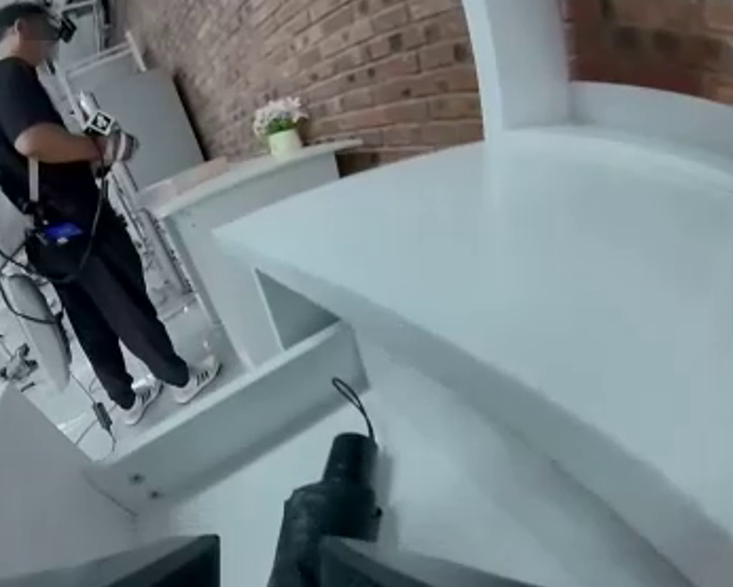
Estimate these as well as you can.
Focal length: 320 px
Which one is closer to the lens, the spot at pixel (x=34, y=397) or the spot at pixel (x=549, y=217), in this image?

the spot at pixel (x=549, y=217)

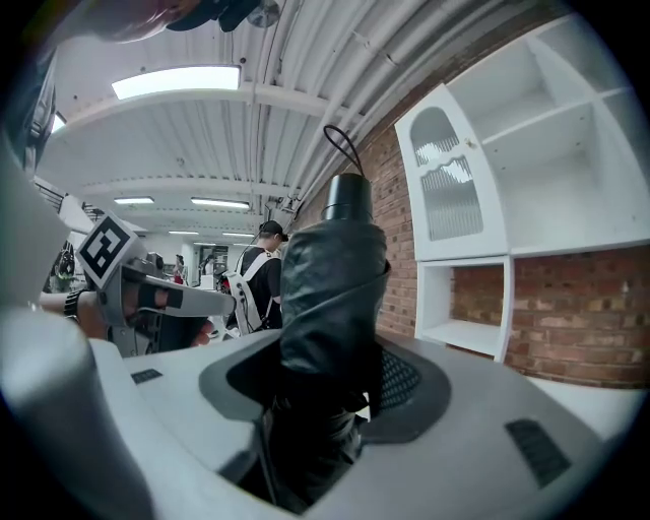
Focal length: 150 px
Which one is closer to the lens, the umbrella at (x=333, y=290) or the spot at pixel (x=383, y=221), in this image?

the umbrella at (x=333, y=290)

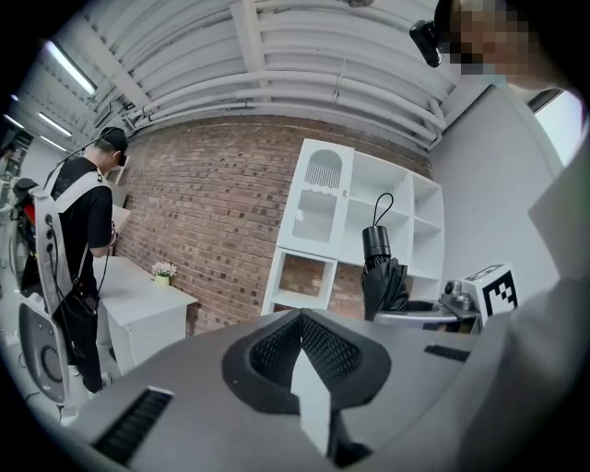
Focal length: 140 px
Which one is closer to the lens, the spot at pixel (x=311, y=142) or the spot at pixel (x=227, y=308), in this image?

the spot at pixel (x=311, y=142)

